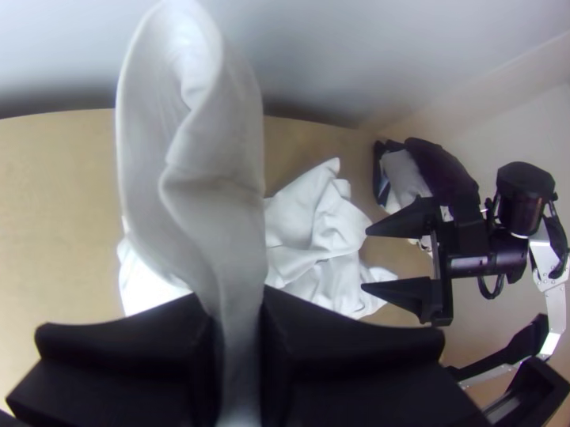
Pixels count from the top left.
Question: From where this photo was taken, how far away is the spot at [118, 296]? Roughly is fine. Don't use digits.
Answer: Two hundred nineteen millimetres

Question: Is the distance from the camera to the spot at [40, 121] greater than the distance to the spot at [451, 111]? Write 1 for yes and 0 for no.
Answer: 0

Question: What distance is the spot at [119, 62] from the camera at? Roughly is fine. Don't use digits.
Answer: Three hundred five millimetres

